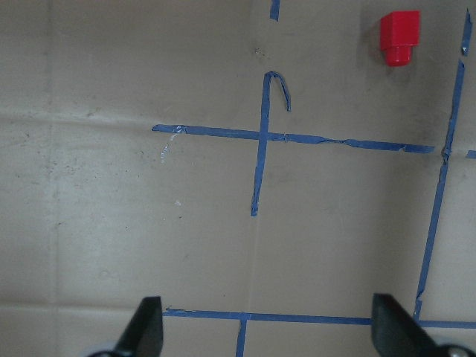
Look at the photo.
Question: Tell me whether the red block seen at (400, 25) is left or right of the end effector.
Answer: right

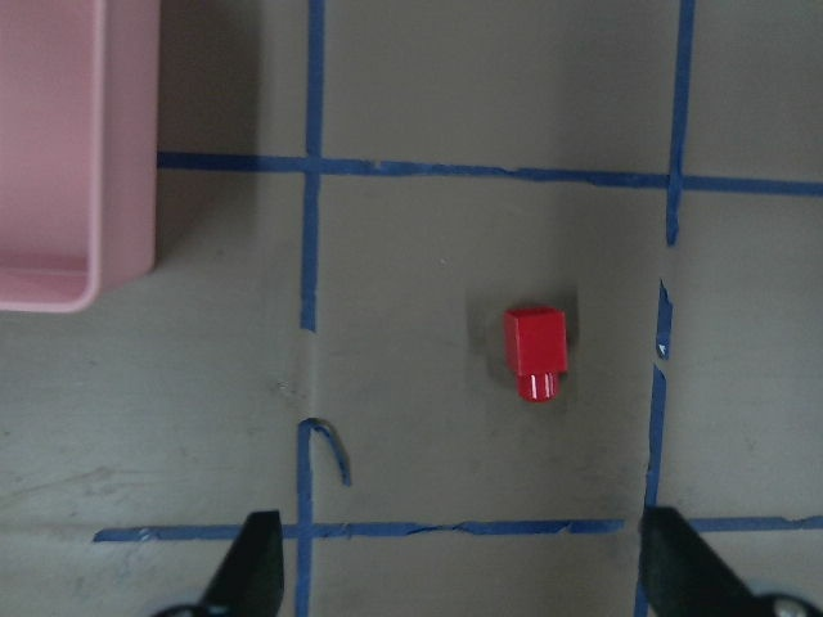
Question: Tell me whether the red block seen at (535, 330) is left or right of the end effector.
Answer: right

